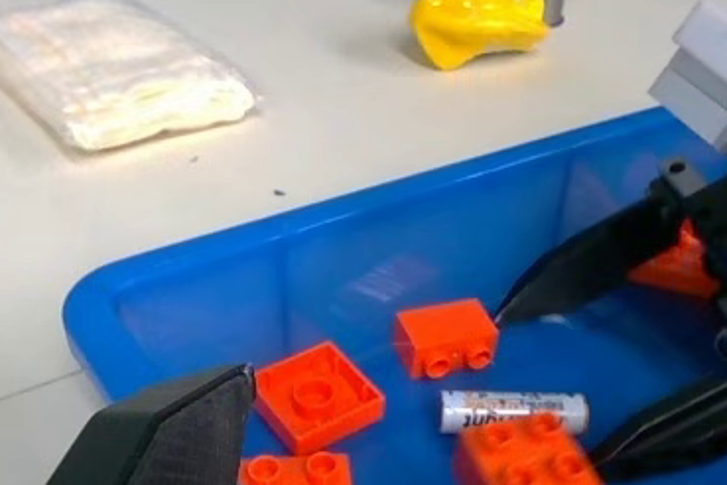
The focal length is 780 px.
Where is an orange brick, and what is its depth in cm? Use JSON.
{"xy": [525, 470], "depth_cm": 20.6}
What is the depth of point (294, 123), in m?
0.39
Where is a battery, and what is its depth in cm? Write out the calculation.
Position in the image: (509, 409)
Opposite edges: (440, 413), (590, 413)
Apparent size = 590 - 440 = 150 px
Real size ≈ 4.5 cm
Distance from the camera = focal length * real size / apparent size = 780 * 4.5 / 150 = 23.4 cm
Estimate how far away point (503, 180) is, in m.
0.26
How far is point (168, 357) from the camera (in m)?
0.20
